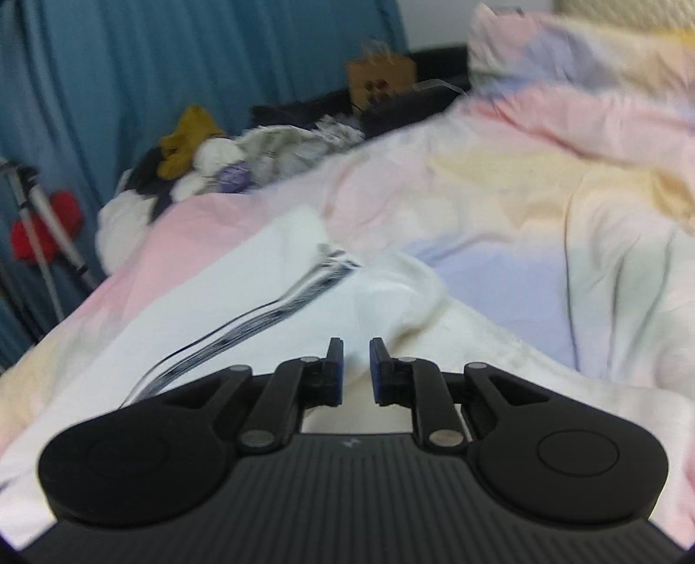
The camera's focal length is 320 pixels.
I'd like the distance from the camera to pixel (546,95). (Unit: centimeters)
45.5 centimeters
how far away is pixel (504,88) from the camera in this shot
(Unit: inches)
21.9 inches
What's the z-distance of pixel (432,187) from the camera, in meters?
0.384 meters
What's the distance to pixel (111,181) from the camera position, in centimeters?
110.0 centimeters
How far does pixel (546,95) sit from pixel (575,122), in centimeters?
10.8 centimeters
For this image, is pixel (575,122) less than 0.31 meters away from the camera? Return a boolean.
false
